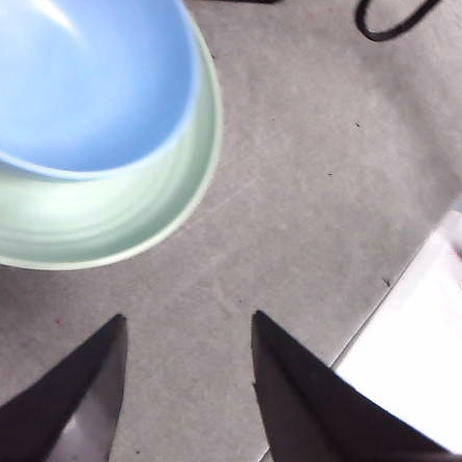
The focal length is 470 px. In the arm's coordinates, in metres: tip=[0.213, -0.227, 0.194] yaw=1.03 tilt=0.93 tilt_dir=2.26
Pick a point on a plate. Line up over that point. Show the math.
Plate: pixel (39, 225)
Where the gripper would land: (68, 406)
Gap right in the image: about -0.036 m
Gap up in the image: about 0.070 m
Image right, in the arm's axes = (cos(yaw), sin(yaw)) = (cos(1.03), sin(1.03)) = (0.515, 0.857)
Image up, in the arm's axes = (-sin(yaw), cos(yaw)) = (-0.857, 0.515)
Move = gap right * image right + gap up * image up = -0.036 * (0.515, 0.857) + 0.070 * (-0.857, 0.515) = (-0.079, 0.005) m
Goal = tip + move = (0.213, -0.227) + (-0.079, 0.005) = (0.134, -0.222) m
Distance to move = sqrt((-0.079)^2 + 0.005^2) = 0.079 m
Lined up before moving (within 0.02 m)? 0.079 >= 0.02, so no
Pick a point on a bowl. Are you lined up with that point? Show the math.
Bowl: pixel (28, 58)
Where the gripper would land: (68, 406)
Gap right in the image: about -0.056 m
Gap up in the image: about 0.162 m
Image right, in the arm's axes = (cos(yaw), sin(yaw)) = (cos(1.03), sin(1.03)) = (0.515, 0.857)
Image up, in the arm's axes = (-sin(yaw), cos(yaw)) = (-0.857, 0.515)
Move = gap right * image right + gap up * image up = -0.056 * (0.515, 0.857) + 0.162 * (-0.857, 0.515) = (-0.168, 0.035) m
Goal = tip + move = (0.213, -0.227) + (-0.168, 0.035) = (0.045, -0.192) m
Distance to move = sqrt((-0.168)^2 + 0.035^2) = 0.172 m
Lined up (within 0.02 m)? 0.172 >= 0.02, so no
